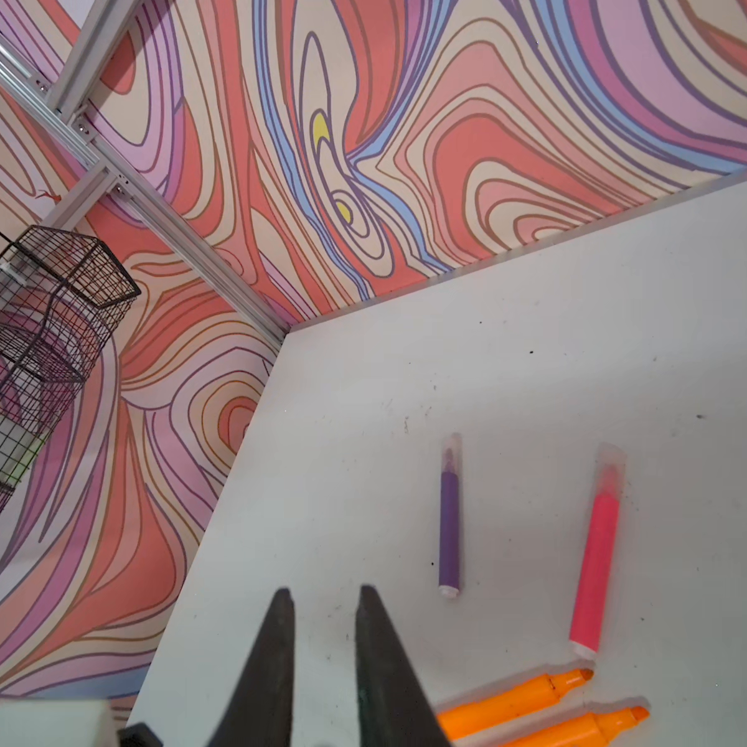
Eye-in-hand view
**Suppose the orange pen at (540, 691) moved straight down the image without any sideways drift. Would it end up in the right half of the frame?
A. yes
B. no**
A.

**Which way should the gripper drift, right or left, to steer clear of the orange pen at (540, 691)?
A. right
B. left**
B.

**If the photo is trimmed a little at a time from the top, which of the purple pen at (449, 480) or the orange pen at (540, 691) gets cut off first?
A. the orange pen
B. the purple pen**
B.

